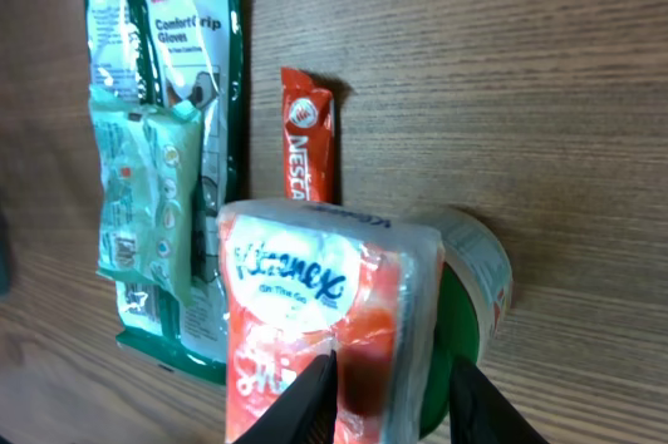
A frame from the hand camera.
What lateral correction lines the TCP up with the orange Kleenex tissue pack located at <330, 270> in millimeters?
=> 13 to the left
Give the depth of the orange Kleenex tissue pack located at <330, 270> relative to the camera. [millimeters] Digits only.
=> 90
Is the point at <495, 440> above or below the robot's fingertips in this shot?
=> below
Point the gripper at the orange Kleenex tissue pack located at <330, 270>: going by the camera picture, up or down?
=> up
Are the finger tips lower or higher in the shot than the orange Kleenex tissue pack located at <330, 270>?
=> lower
